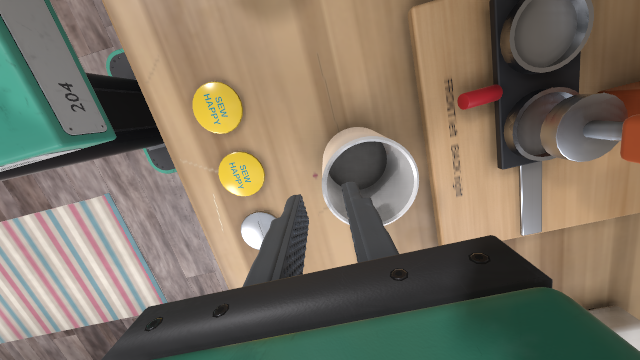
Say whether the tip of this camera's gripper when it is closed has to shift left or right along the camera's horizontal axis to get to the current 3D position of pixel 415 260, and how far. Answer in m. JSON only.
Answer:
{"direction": "right", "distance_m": 0.023}

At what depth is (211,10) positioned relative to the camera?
24.8cm

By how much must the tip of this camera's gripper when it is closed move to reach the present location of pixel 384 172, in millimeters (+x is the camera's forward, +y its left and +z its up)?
(102, -73, 27)

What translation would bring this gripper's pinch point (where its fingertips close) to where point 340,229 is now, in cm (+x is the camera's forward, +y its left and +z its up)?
(13.3, -2.3, -4.7)

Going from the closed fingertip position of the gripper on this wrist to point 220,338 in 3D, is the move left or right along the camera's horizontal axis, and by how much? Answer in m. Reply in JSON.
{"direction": "left", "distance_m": 0.028}

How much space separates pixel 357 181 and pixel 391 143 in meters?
0.110

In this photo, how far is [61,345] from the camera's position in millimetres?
1605

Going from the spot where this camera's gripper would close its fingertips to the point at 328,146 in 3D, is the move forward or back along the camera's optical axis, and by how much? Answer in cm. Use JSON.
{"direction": "forward", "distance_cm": 7.2}

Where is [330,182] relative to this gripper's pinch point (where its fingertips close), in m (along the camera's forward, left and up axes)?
(0.082, -0.008, 0.015)

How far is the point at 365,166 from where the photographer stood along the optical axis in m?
0.289

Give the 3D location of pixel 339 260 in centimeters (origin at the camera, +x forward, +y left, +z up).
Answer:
(33.1, -2.7, -11.0)

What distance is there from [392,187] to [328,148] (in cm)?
7.6

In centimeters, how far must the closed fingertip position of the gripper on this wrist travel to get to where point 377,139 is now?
6.4

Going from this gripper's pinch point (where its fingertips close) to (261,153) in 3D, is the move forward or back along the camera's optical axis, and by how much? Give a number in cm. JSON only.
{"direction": "forward", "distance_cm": 10.6}

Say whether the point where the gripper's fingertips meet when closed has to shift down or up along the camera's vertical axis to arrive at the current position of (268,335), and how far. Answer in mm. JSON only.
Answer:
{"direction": "down", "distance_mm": 19}

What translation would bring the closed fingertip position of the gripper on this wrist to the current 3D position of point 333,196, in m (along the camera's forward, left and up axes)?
(0.050, -0.009, 0.002)

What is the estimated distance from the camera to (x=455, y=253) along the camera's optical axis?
6.6 cm

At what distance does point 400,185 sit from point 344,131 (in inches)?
3.25

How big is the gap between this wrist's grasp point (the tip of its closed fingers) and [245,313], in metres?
0.124

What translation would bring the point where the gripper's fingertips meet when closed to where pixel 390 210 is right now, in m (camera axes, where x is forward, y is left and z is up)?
(0.034, -0.060, -0.010)
